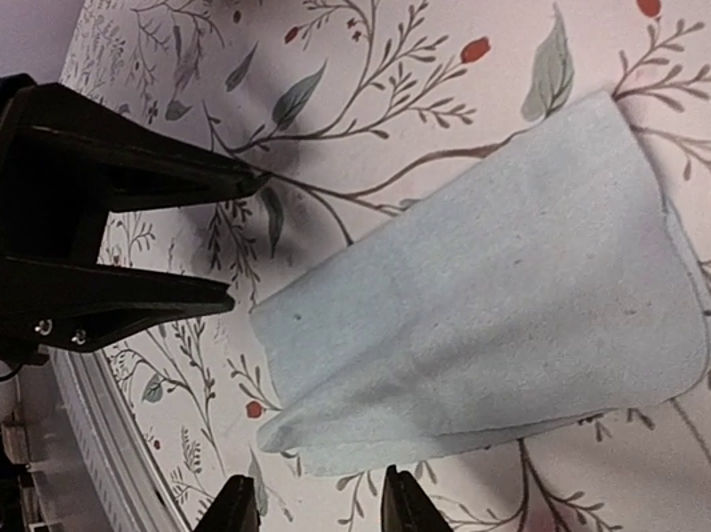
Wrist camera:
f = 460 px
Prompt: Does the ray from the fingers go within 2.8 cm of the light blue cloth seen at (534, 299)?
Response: nope

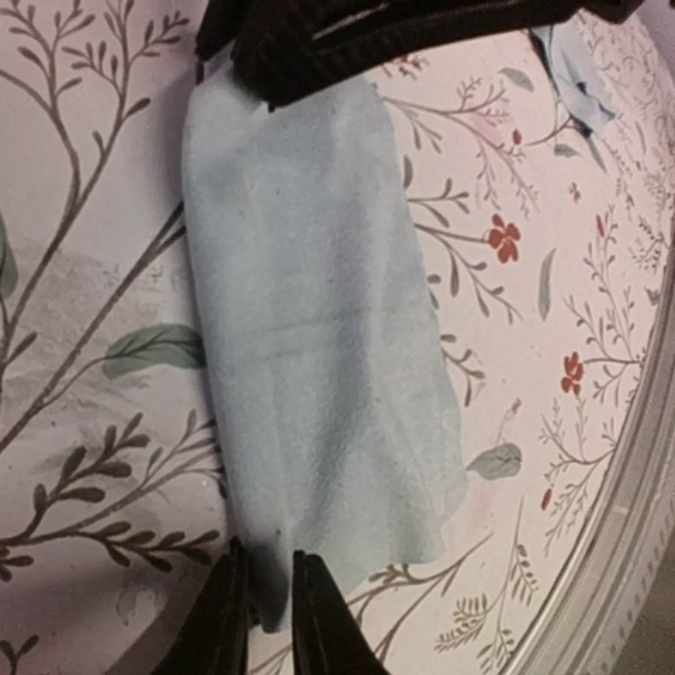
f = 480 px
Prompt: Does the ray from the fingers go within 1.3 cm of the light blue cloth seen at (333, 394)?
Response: nope

